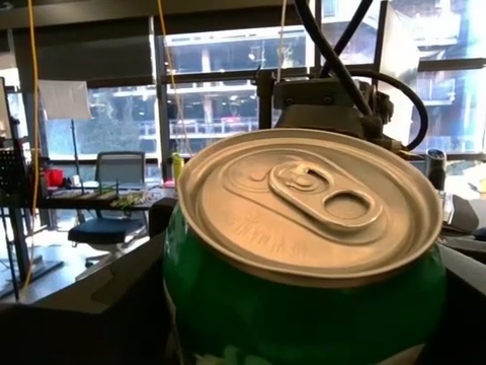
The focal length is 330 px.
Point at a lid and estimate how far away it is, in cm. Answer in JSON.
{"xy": [305, 203], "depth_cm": 6.7}
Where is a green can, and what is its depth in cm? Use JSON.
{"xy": [305, 272], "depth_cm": 5.5}
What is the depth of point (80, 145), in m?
3.461
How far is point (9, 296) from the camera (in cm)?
245.1
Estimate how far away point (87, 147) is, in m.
3.453
